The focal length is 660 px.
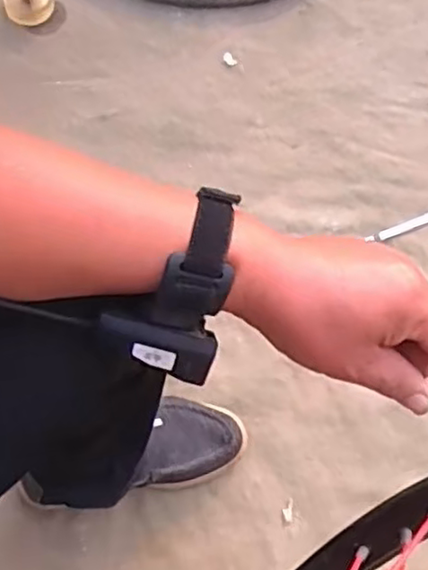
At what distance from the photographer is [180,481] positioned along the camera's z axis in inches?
31.02

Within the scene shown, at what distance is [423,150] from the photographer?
3.271ft

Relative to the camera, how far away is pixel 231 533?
79.9 centimetres

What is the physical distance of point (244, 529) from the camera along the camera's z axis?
0.801m

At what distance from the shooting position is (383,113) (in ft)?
3.312

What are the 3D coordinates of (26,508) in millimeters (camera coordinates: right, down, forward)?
(-227, 267, 790)

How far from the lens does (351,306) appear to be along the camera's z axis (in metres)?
0.346

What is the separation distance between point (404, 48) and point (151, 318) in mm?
855

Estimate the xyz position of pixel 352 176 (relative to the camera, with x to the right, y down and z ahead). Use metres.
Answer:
(0.196, -0.158, 0.968)

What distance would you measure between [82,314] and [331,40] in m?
0.829

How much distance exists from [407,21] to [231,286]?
35.00 inches

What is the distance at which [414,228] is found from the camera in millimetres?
948

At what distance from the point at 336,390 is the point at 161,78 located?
1.757ft

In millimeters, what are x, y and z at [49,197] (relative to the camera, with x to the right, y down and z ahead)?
(-83, -44, 325)

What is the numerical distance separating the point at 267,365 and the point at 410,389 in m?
0.499

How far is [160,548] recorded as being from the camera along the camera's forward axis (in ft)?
2.587

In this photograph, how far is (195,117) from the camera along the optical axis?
1.000 metres
